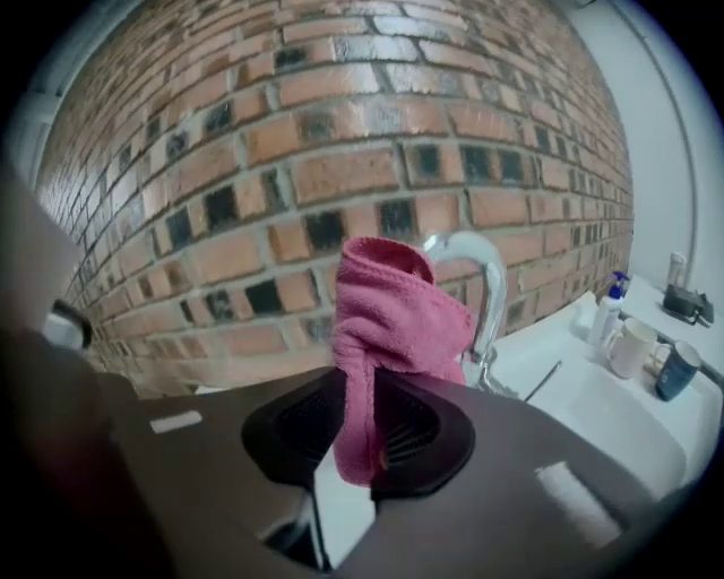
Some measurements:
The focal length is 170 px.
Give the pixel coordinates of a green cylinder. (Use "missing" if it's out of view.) missing
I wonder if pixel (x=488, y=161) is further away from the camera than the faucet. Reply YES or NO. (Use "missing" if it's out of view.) YES.
